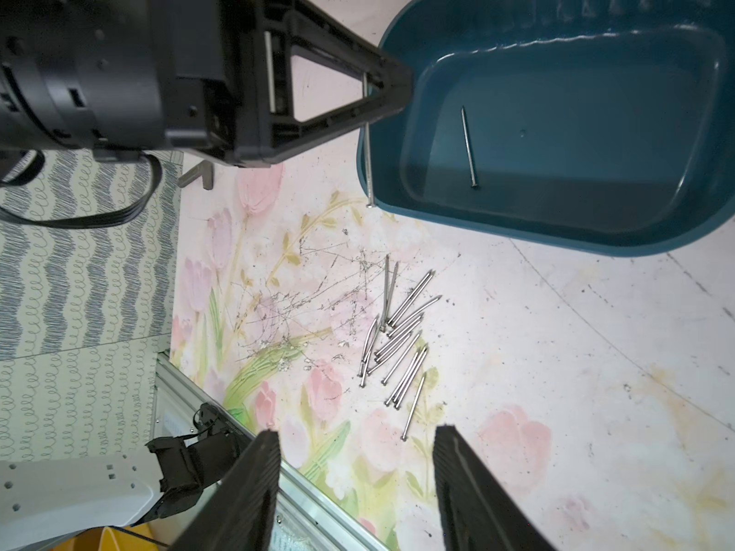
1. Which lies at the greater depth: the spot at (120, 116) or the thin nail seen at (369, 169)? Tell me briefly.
The thin nail seen at (369, 169) is further away.
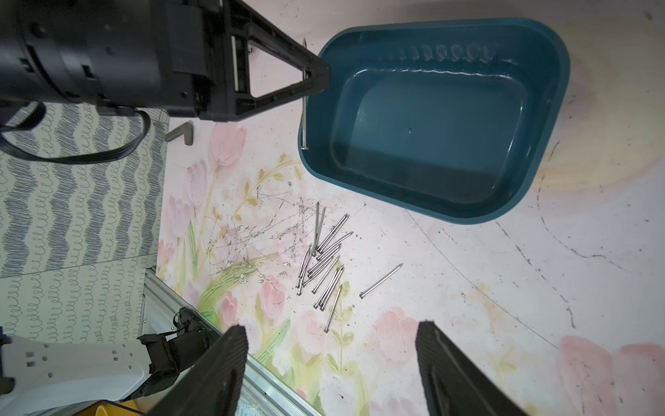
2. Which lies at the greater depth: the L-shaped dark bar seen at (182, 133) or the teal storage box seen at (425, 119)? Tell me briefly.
The L-shaped dark bar is further away.
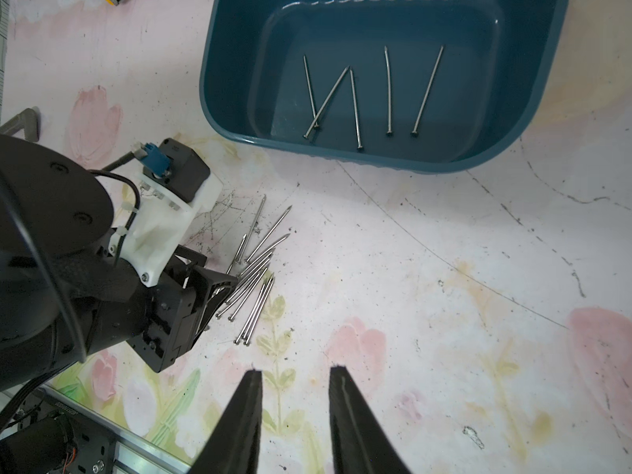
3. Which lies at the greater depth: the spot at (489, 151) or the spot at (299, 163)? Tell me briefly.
The spot at (299, 163) is further away.
